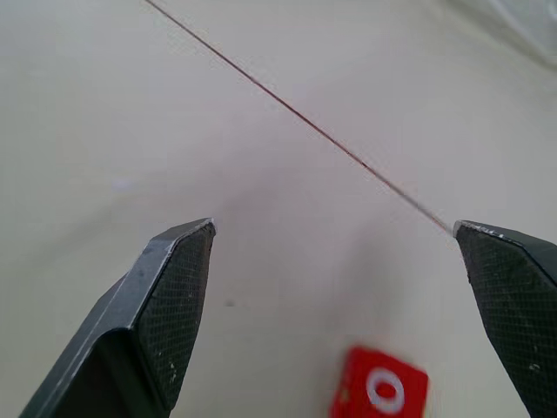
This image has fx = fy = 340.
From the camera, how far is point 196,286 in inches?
3.3 in.

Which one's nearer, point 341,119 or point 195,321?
Point 195,321.

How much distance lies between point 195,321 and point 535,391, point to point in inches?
2.8 in.

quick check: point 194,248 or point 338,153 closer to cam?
Point 194,248.

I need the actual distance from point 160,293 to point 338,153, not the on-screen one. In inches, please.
5.2 in.

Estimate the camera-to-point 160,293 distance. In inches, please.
2.5 in.

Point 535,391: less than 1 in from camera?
No.

